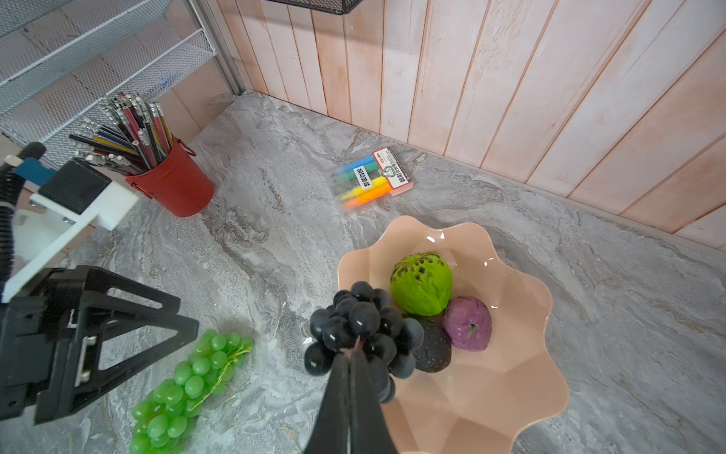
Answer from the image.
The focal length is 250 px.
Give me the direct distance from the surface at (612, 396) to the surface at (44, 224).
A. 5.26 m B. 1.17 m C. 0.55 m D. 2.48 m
C. 0.55 m
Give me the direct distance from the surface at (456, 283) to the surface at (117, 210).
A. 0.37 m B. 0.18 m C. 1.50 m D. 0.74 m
A. 0.37 m
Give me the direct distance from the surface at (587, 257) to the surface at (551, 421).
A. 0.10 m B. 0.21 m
B. 0.21 m
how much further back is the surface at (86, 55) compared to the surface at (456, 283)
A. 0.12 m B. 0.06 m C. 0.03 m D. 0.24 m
B. 0.06 m
